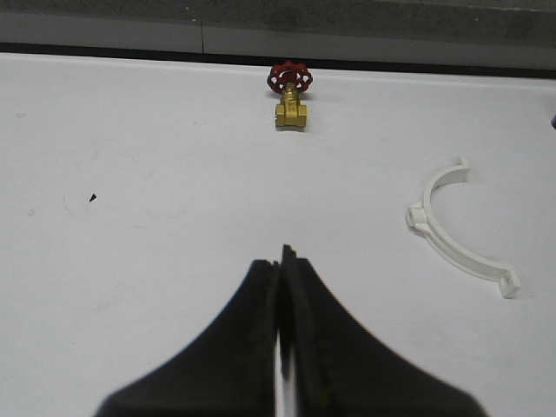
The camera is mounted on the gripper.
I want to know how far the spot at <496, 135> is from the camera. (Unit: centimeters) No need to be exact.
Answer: 50
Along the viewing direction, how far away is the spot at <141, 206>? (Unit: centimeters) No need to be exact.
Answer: 39
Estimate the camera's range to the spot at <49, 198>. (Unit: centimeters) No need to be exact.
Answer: 39
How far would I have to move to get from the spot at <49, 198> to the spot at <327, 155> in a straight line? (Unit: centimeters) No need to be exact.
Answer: 27
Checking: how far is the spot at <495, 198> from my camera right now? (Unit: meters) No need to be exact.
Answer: 0.43
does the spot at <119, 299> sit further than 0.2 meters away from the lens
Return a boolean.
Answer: True
